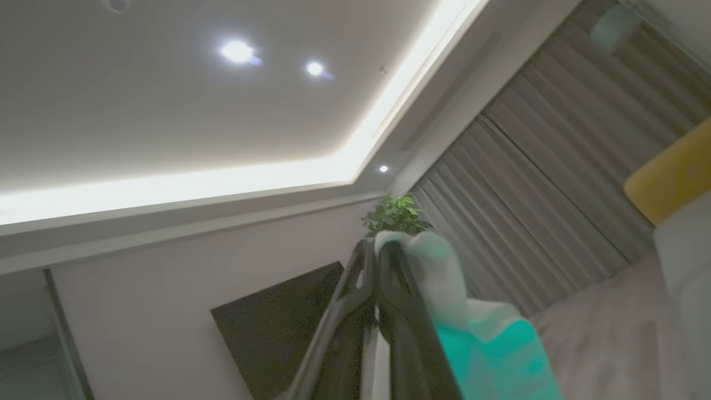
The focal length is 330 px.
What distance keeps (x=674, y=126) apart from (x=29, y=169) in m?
4.413

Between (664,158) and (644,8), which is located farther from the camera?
(644,8)

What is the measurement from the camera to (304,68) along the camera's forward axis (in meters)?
2.337

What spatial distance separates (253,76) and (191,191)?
3.217 feet

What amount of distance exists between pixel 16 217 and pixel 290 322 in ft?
5.578

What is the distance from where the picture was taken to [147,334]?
2003 mm

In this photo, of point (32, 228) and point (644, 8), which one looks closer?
point (32, 228)

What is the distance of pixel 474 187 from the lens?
3694 mm

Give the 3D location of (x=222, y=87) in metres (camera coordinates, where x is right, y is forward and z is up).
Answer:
(-0.812, 2.090, 0.684)

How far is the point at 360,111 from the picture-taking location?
310.4 centimetres

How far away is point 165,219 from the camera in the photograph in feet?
7.897

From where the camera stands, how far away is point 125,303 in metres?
2.054

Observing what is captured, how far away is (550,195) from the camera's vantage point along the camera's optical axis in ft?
10.347

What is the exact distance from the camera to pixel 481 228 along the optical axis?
12.091 feet

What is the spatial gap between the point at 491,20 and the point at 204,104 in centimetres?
245.2

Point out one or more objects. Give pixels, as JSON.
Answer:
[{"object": "garment", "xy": [440, 275]}]

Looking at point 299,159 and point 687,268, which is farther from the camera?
point 299,159

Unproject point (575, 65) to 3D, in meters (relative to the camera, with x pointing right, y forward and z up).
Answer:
(2.028, 2.934, 1.244)
